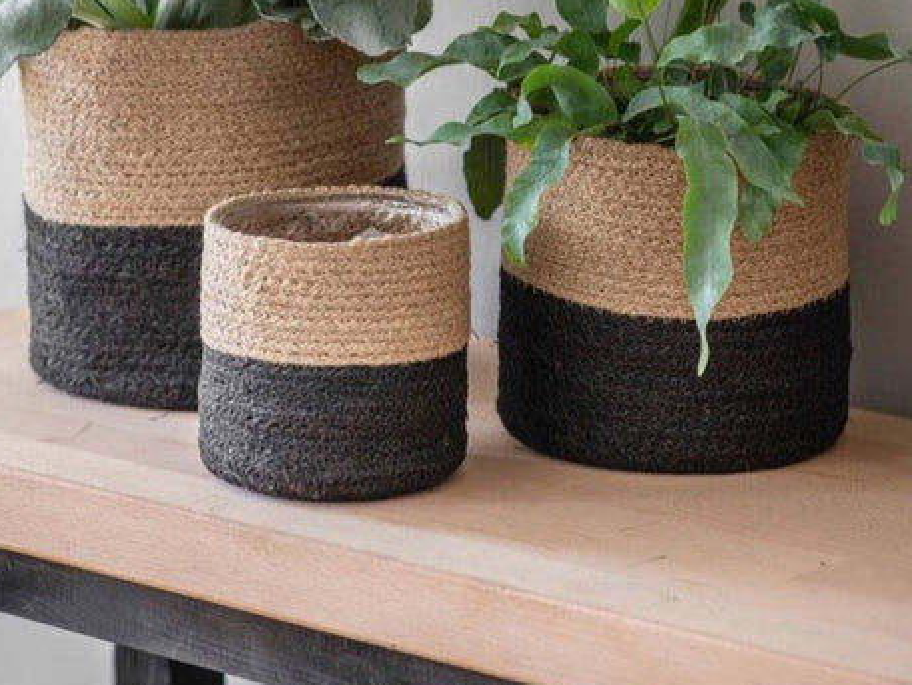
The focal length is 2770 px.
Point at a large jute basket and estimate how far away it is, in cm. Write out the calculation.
Location: (162, 182)
Edge pixels: (30, 362), (298, 30)
Size in the image = sqrt((298 - 30)^2 + (362 - 30)^2) = 427 px
True size: about 25.1 cm
Distance = focal length * true size / size in the image = 2770 * 25.1 / 427 = 162.8 cm
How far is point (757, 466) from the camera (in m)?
1.55
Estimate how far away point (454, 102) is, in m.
1.81
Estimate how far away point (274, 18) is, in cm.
163.0
